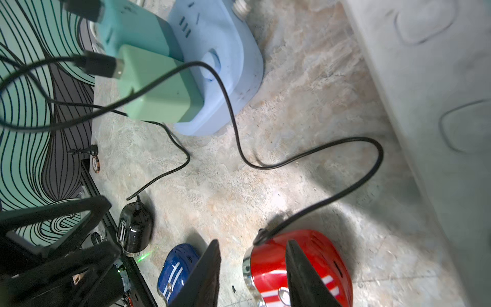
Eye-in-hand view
1. Does the red electric shaver at (314, 255) appear to the left or to the right of the black shaver at (135, 228) in the frame?
right
2. For the black shaver at (135, 228) to reach the red electric shaver at (314, 255), which depth direction relative to the camera is needed: farther or closer?
closer
3. Is the black shaver at (135, 228) too wide for a parallel gripper with a 38 millimetres stroke? Write 1 for yes and 0 for no.
1
